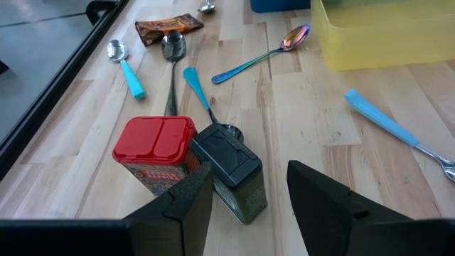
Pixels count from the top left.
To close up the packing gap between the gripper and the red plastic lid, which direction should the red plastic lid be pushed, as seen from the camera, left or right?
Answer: Right.
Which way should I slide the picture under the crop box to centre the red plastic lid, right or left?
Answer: Right.
